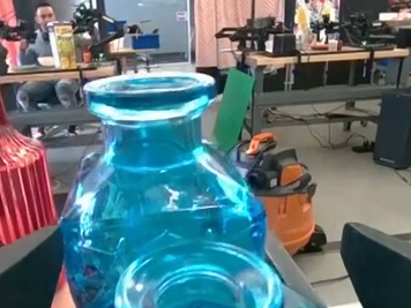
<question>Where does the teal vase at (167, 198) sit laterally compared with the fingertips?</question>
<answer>left by 0.011 meters</answer>
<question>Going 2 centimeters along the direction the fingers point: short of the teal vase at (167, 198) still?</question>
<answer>no</answer>
